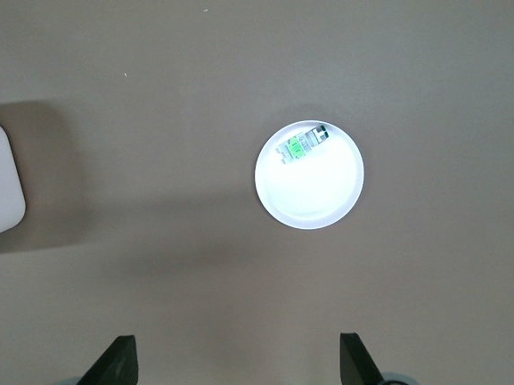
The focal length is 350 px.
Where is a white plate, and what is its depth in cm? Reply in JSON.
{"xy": [309, 192], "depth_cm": 60.4}
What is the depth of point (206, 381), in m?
0.693
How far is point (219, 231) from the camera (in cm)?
62.3
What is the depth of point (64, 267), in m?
0.643
